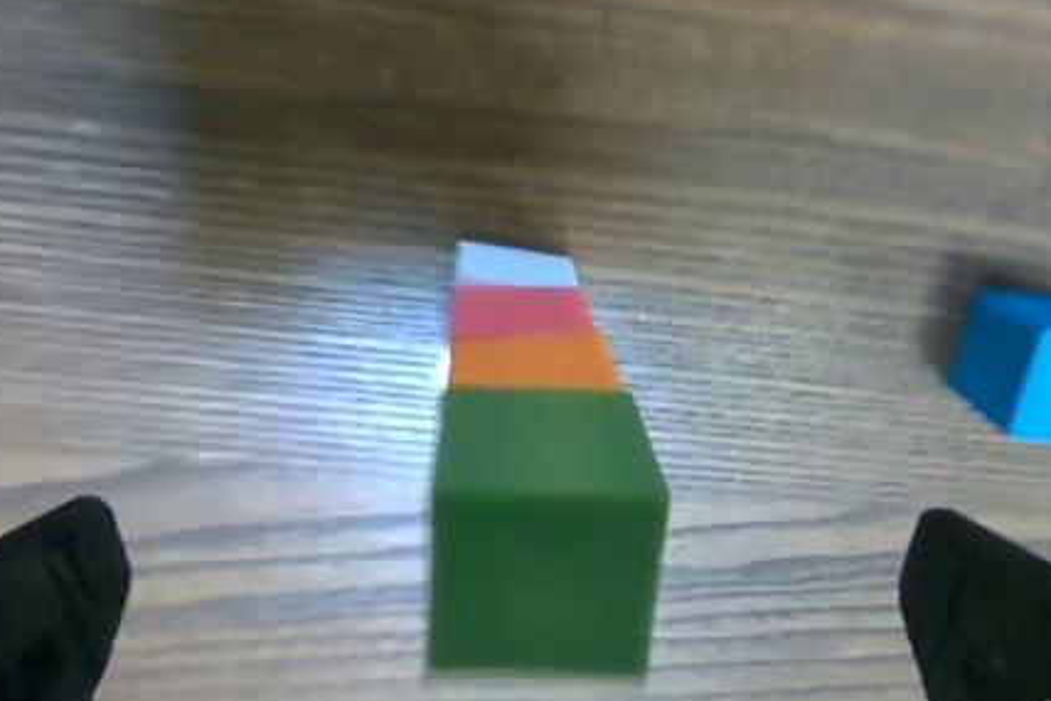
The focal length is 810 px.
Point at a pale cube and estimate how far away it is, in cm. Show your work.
Position in the image: (513, 264)
Edges: (455, 261), (571, 267)
Span in pixels = √((571 - 455)² + (267 - 261)²) = 116 px
True span ≈ 2.5 cm
Distance from the camera = focal length · true span / span in pixels = 810 · 2.5 / 116 = 17.5 cm
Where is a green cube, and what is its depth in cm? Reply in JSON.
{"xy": [547, 522], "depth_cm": 8.5}
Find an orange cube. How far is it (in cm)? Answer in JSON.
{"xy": [532, 365], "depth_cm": 12.0}
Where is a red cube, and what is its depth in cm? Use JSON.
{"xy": [515, 313], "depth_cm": 14.4}
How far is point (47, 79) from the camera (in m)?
0.171
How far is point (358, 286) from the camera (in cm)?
18.6
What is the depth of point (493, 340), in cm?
13.0
